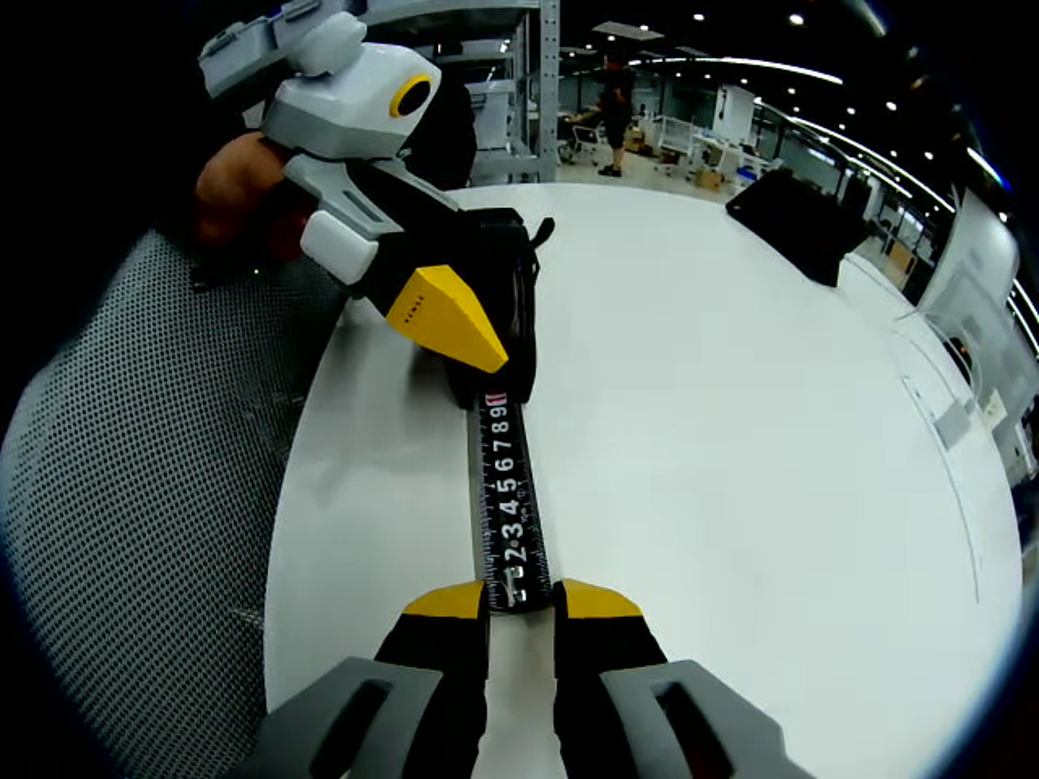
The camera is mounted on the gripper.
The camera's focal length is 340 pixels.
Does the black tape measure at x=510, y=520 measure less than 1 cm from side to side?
no
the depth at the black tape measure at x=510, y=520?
About 12.1 cm.
